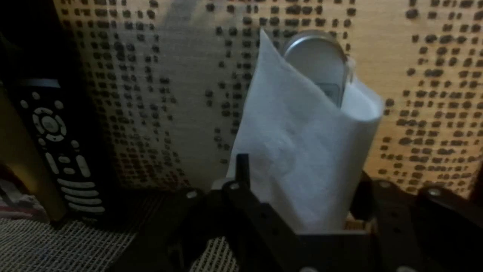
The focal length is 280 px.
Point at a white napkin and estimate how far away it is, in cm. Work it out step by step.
Pixel: (304, 138)
Opposite edges: (242, 118), (364, 160)
Apparent size = sqrt((364 - 242)^2 + (160 - 118)^2) = 129 px
Real size ≈ 6.9 cm
Depth = focal length * real size / apparent size = 280 * 6.9 / 129 = 15.0 cm
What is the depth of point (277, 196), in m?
0.16
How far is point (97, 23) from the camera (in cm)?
17.9
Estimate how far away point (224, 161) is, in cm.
21.2
